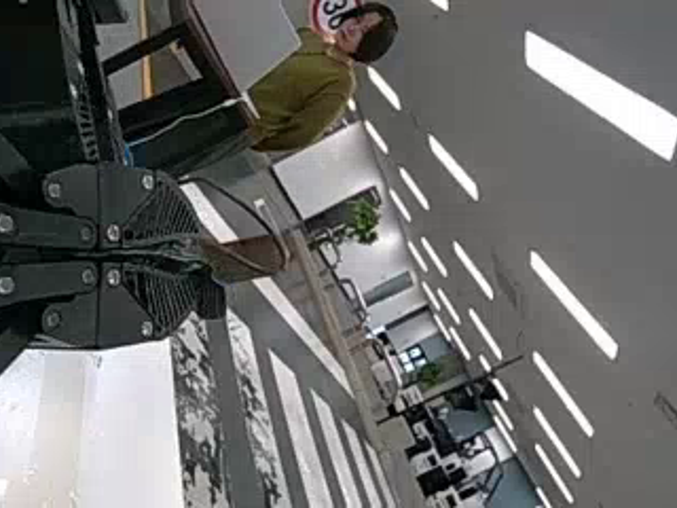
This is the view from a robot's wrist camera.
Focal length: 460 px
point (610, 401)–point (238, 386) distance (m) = 4.05
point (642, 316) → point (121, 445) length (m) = 3.90
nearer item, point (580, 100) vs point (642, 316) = point (580, 100)
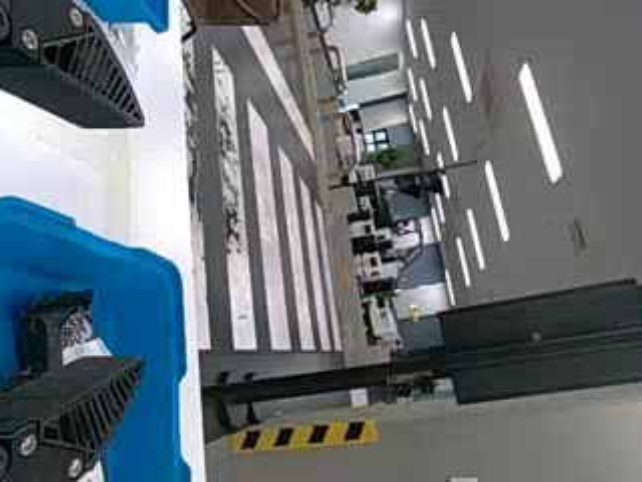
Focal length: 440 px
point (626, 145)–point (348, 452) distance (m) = 2.79
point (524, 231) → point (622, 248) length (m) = 2.35
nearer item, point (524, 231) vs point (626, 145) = point (626, 145)
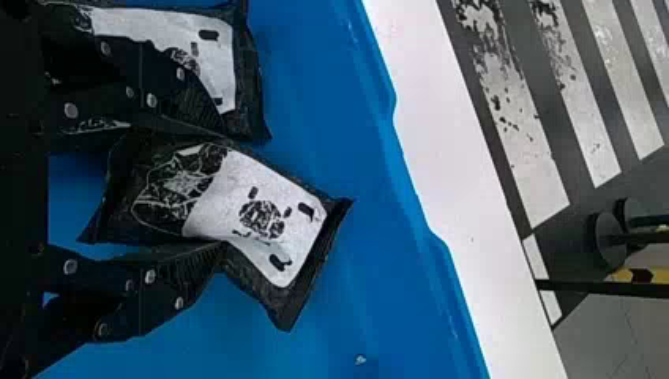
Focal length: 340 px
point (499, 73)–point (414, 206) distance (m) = 1.83
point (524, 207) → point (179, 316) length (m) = 1.75
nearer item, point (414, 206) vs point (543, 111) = point (414, 206)
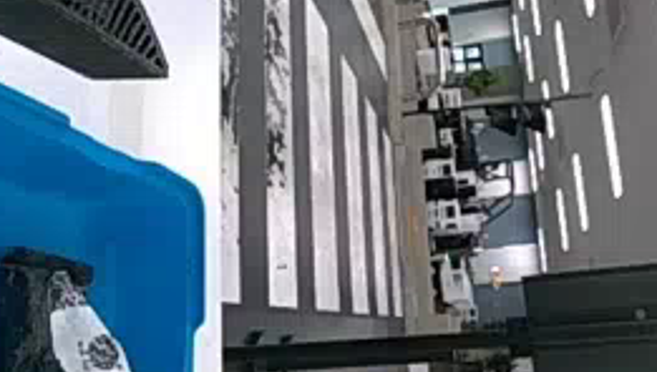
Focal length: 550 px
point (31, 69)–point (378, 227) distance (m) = 5.18
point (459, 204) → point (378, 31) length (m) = 3.51
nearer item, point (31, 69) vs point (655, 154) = point (31, 69)
